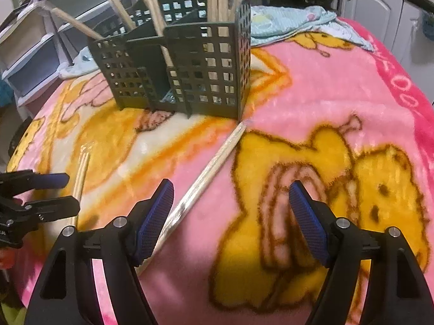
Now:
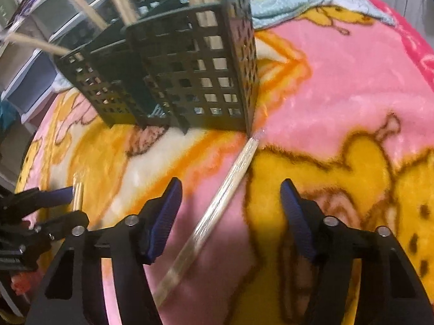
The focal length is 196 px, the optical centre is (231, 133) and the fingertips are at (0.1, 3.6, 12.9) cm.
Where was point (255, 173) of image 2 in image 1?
[242, 147]
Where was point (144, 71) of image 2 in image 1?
[168, 62]
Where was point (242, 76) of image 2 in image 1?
[239, 76]
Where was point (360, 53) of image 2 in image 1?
[335, 71]
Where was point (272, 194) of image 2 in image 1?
[255, 162]
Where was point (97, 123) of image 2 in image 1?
[108, 106]
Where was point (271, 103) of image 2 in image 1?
[257, 101]
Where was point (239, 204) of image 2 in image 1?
[229, 168]
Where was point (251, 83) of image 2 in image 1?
[244, 84]
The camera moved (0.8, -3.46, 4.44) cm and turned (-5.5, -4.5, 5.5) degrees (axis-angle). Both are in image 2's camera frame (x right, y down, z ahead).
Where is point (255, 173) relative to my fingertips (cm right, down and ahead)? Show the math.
Same point in image 1: (242, 147)
Lens distortion: small
Without the rotation = (242, 147) rotated by (5.5, 4.5, -5.5) degrees = (258, 126)
Disparity in y = 126 - 173 = -47 px
Pixels from centre = 126 - 133 = -7 px
Depth = (focal length × move down - pixels from centre × move ahead) / disparity = (196 × (-3.46) - (-7) × 4.44) / (-47) = (-678.16 - (-31.08)) / (-47) = -647.08 / (-47) = 13.8 cm
Right of the camera = (x - centre x) × depth / focal length = (255 - 231) × 13.8 / 196 = 1.7 cm
Down from the camera = (y - centre y) × depth / focal length = (173 - 133) × 13.8 / 196 = 2.8 cm
From the fingertips = (right, down, depth) - fingertips = (1.7, 2.8, 13.8) - (0.1, 3.6, 12.9) = (1.6, -0.8, 0.9) cm
Is that point where the fingertips would close? maybe
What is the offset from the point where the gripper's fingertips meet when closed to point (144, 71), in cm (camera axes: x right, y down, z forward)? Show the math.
Same point in image 1: (168, 62)
Lens distortion: noticeable, but triangulation still works here
Without the rotation = (168, 62) rotated by (5.5, 4.5, -5.5) degrees = (175, 48)
Disparity in x = 175 - 144 = 31 px
Pixels from centre = 175 - 231 = -56 px
Depth = (focal length × move right - pixels from centre × move ahead) / disparity = (196 × 0.8 - (-56) × 4.44) / 31 = (156.8 - (-248.64)) / 31 = 405.44 / 31 = 13.1 cm
Right of the camera ≈ -6.5 cm
Down from the camera ≈ -4.7 cm
From the fingertips = (right, down, depth) - fingertips = (-6.5, -4.7, 13.1) - (0.1, 3.6, 12.9) = (-6.6, -8.3, 0.2) cm
Is that point where the fingertips would close? no
